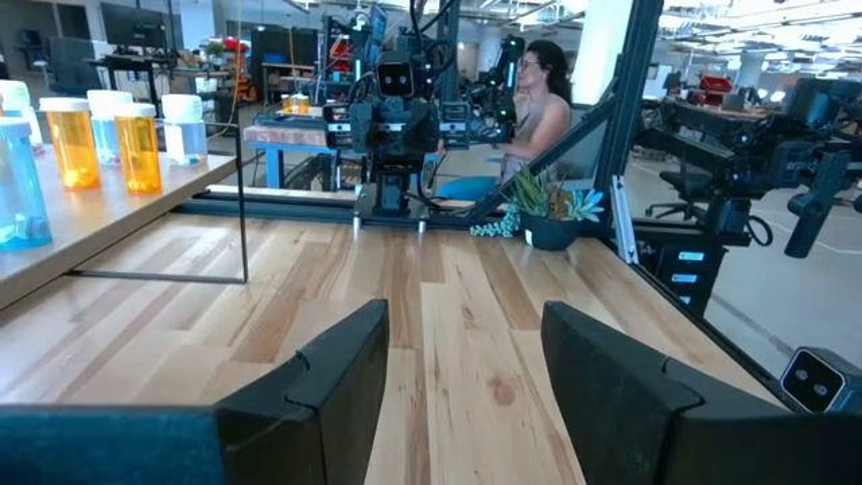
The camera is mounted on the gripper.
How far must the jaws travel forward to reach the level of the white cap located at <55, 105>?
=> That'd be 21.2 centimeters.
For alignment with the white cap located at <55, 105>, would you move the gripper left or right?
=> For the white cap located at <55, 105>, it's left.
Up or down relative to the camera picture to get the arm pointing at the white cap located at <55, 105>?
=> Move up in the image.
